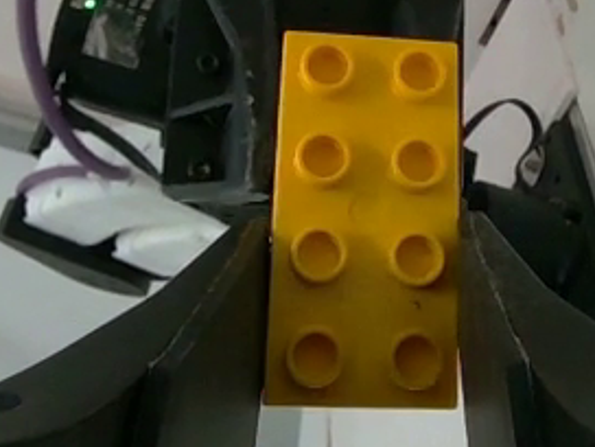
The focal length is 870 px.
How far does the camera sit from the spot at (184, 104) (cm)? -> 24.5 cm
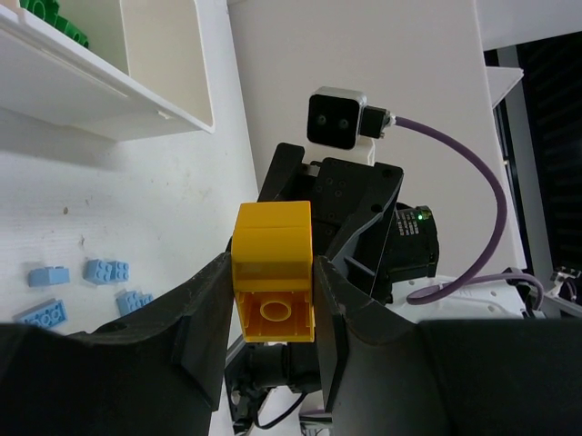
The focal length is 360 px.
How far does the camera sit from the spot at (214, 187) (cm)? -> 55.3 cm
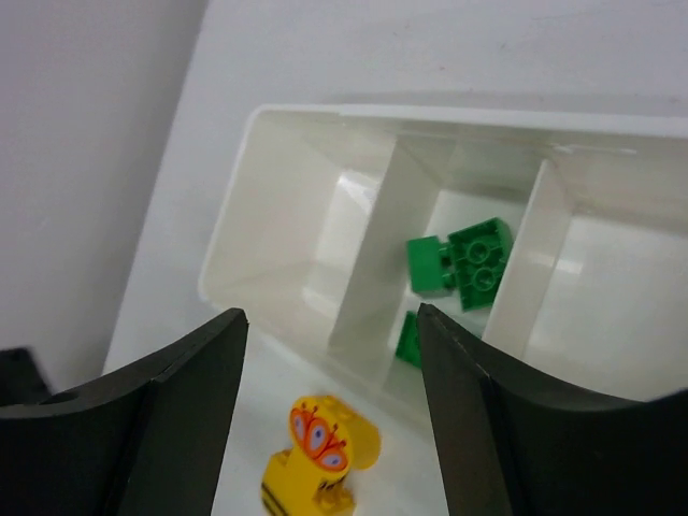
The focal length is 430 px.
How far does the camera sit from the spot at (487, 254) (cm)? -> 23.0 cm
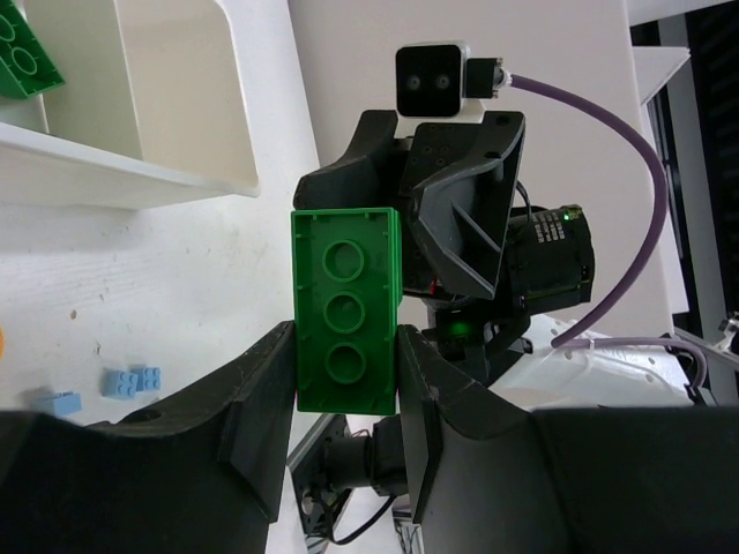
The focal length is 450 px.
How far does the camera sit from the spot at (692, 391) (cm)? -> 38.5 cm
